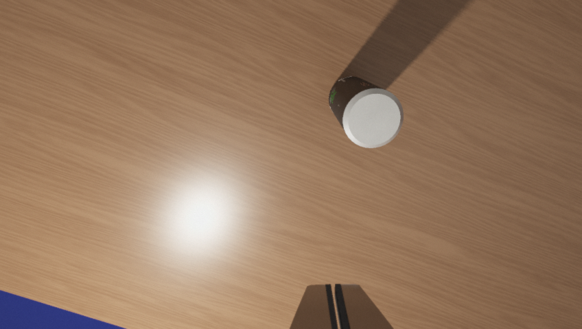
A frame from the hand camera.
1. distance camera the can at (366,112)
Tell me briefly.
The can at (366,112) sits about 0.285 m away.
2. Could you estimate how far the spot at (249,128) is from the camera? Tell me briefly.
0.427 m from the camera.
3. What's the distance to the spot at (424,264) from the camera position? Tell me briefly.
0.494 m from the camera.
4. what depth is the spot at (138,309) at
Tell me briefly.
Depth: 0.526 m.
